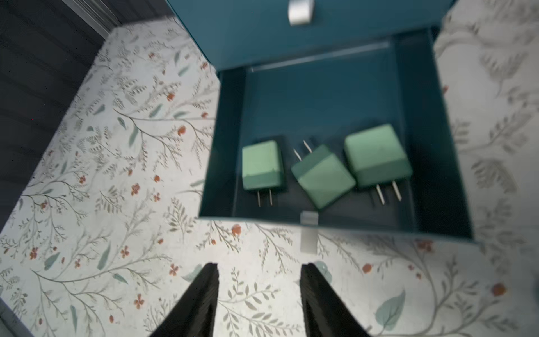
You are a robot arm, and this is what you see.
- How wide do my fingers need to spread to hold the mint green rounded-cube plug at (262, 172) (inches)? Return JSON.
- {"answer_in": 1.7}
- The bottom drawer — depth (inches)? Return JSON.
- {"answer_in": 9.0}
